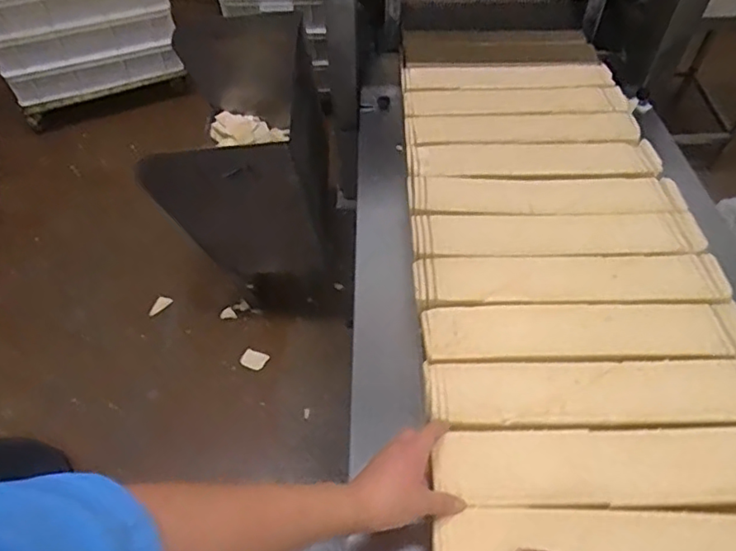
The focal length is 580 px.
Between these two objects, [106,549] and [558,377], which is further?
[558,377]

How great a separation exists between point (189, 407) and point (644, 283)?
1427mm

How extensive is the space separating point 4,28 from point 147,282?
3.577 ft

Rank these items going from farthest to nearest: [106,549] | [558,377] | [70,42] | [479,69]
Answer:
[70,42] > [479,69] > [558,377] > [106,549]

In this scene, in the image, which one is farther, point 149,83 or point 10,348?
point 149,83

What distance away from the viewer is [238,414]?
173.4 centimetres

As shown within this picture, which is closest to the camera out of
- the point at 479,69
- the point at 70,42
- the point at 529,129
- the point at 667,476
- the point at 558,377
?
the point at 667,476

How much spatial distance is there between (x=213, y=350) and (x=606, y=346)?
1.418m

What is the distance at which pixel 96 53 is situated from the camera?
2.275 metres

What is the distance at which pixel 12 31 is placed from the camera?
2121 millimetres

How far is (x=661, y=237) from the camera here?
0.783 metres

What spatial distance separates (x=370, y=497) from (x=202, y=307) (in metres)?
1.530

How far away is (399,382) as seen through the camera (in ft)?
2.240

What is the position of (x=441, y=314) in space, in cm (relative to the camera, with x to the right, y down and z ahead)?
(8.9, 4.7, 70.5)

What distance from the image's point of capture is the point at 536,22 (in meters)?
1.213

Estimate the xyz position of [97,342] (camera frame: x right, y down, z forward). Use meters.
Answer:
(-0.870, 0.216, 1.883)

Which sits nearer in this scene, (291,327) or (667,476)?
(667,476)

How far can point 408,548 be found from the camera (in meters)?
0.564

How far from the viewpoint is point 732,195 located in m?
2.145

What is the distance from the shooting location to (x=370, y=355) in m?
0.697

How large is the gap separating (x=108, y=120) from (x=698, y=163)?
2.287 m

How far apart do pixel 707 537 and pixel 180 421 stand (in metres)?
1.507

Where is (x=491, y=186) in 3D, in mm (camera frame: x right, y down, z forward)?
(185, -133, 877)
